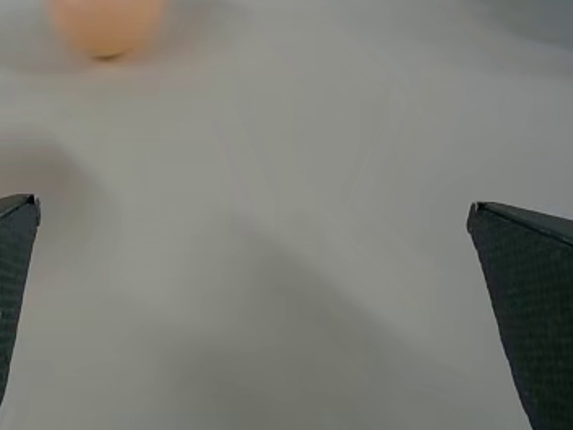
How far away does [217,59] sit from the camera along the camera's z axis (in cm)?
21.1

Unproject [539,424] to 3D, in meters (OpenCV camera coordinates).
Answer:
(0.032, 0.027, 0.087)

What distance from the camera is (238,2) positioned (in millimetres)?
244

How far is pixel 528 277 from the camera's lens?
9.0 cm

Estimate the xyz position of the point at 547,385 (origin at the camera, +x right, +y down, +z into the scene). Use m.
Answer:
(0.033, 0.021, 0.086)

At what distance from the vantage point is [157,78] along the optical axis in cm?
20.0

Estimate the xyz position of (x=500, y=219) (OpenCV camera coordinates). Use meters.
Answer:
(0.031, 0.000, 0.098)

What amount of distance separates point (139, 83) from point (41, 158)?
0.144 feet

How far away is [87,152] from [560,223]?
0.123 m

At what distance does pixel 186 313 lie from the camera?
13.2 centimetres

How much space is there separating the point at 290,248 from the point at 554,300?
0.073 metres

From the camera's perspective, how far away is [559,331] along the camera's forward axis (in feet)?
0.274

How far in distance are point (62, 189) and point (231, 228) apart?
1.77 inches

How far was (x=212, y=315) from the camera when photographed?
13.2 centimetres

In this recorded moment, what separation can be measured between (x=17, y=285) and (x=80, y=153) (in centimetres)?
9.1

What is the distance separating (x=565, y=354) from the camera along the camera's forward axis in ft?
0.270

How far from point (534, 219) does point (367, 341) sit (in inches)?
1.82

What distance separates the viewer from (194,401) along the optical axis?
11.5cm
